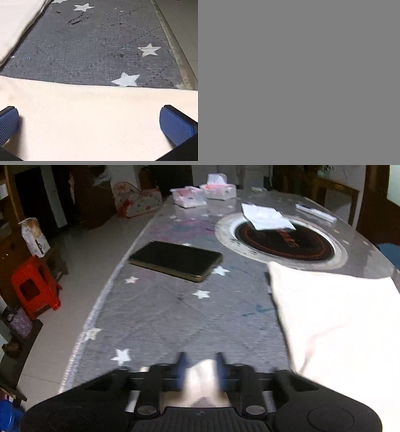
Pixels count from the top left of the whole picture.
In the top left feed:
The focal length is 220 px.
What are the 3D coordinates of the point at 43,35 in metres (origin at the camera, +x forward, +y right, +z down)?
(0.253, -0.067, -0.054)

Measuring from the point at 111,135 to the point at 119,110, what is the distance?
0.023m

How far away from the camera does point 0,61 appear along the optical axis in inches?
8.08

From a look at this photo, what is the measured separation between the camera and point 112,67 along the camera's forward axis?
20.8 centimetres

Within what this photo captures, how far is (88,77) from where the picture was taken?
19.8 cm

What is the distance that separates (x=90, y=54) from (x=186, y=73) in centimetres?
9.9

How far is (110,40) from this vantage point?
0.797 feet

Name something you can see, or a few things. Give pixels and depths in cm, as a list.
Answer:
- grey star-patterned table cover [103,17]: 28.7 cm

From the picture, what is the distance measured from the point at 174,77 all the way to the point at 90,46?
9.6cm

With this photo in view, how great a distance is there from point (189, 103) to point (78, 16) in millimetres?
200

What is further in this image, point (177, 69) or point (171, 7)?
point (171, 7)

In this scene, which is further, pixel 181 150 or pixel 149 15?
pixel 149 15

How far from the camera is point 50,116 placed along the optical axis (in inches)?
6.07

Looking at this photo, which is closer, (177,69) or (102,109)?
(102,109)

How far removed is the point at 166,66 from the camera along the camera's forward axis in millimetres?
209

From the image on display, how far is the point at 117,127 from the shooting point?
14.8 centimetres

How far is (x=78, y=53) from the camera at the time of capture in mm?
225

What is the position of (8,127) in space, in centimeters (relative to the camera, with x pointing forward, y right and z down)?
(11.9, -5.2, 2.9)
